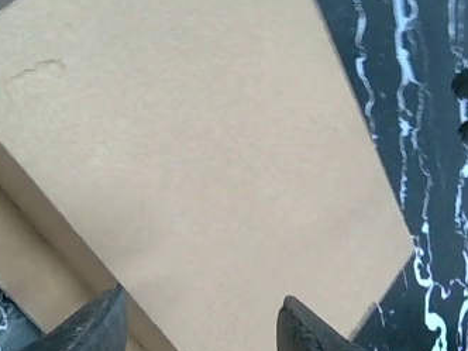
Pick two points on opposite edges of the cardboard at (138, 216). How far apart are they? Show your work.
Real span ≈ 15.6 cm
Edge pixels: (34, 320), (326, 31)
Span in the image = sqrt((326 - 34)^2 + (320 - 31)^2) = 411 px
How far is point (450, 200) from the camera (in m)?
0.361
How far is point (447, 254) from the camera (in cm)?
37.0
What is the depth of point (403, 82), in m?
0.308
